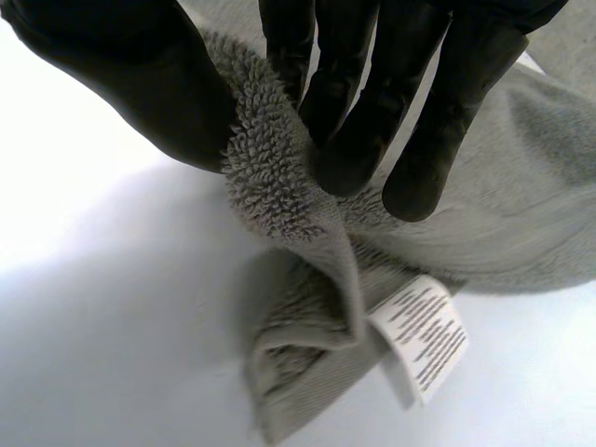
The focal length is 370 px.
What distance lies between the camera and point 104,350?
4.69 inches

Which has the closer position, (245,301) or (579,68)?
(245,301)

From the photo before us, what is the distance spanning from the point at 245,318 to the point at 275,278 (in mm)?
21

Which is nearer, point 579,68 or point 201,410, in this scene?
point 201,410

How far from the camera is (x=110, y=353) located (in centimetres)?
11.9

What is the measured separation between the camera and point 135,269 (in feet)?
0.439

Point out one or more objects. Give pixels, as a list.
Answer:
- towel (279, 186)
- white care label (425, 341)

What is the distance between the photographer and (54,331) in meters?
0.116

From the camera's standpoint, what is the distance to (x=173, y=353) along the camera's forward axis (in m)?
0.127

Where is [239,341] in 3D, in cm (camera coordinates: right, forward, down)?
(-2.1, 13.9, 4.6)

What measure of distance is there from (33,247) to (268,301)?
8.6cm

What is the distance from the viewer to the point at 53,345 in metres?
0.115

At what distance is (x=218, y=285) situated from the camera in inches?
5.67

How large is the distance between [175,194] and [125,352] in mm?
65

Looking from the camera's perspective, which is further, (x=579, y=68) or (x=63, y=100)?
(x=579, y=68)

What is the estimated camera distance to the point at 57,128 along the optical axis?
148 mm

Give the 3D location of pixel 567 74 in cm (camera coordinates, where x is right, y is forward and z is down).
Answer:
(39.3, 52.4, -21.0)

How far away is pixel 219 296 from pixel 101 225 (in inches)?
2.02
